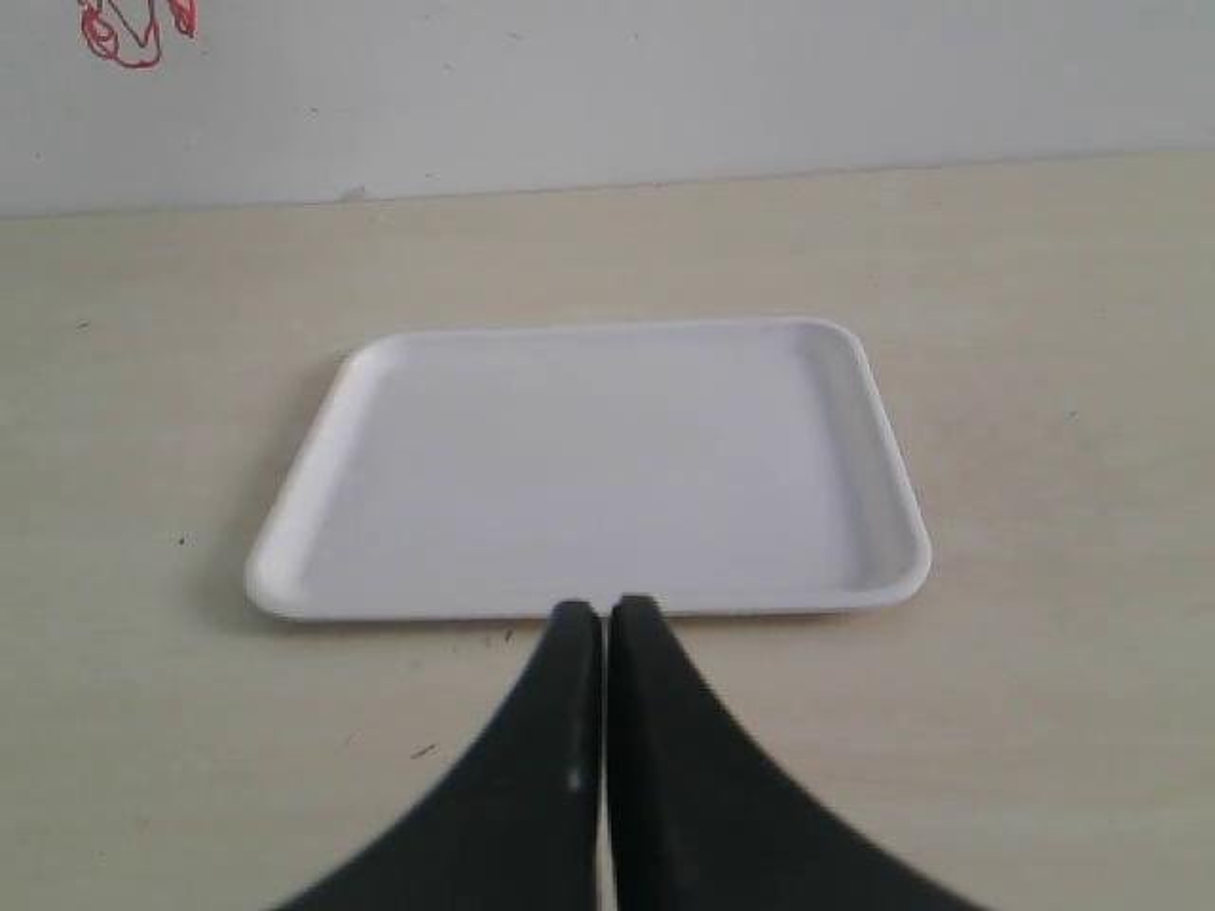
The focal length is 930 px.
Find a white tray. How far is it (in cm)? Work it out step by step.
Position in the image: (703, 465)
Endpoints: (288, 480), (901, 462)
Apparent span = sqrt((901 - 288)**2 + (480 - 462)**2) = 613 px
Physical span ~ 26.1 cm
Depth = focal length * physical span / apparent span = 930 * 26.1 / 613 = 39.6 cm
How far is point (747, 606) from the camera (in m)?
0.337
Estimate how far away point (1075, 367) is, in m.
0.442
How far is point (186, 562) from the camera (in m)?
0.387
